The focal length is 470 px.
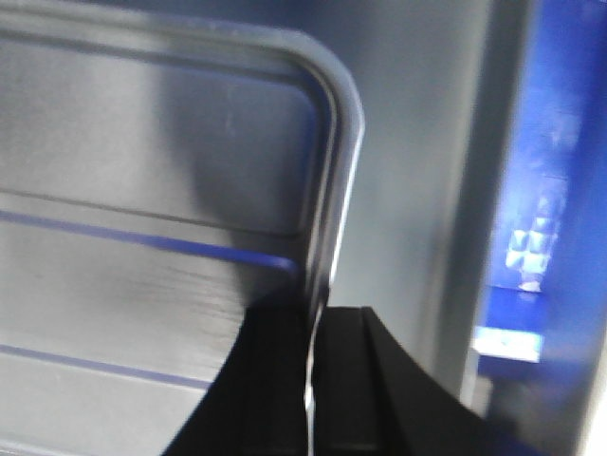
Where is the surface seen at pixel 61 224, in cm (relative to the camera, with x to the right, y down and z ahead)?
(-6.0, 0.3, 11.8)

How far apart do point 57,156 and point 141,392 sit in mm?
67

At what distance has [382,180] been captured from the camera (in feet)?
0.536

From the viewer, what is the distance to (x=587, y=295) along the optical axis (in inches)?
6.04

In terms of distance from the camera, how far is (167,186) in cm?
11.3

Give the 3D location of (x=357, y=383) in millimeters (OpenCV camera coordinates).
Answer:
(9, 30, 82)

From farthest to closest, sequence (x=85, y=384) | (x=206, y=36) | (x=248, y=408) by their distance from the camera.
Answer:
1. (x=85, y=384)
2. (x=206, y=36)
3. (x=248, y=408)

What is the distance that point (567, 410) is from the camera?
0.157 m

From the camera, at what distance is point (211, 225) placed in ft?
0.376

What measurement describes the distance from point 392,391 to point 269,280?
4.8 cm

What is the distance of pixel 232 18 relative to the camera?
15.2 cm

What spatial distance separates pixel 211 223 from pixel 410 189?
7.8 centimetres

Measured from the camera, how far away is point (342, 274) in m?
0.169

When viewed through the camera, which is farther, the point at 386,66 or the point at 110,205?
the point at 386,66

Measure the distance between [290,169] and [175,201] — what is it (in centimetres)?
2.9

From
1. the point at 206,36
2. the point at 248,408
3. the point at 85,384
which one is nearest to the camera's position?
the point at 248,408

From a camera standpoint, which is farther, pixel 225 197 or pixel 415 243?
pixel 415 243

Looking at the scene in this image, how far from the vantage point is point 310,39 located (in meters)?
0.094

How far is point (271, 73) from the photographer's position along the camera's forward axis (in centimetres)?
10.1

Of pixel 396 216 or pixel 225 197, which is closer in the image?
pixel 225 197

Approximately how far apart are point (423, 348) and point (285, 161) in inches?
4.07

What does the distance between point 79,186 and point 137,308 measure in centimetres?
3.4

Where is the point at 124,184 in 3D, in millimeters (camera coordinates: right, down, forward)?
(-43, -7, 114)
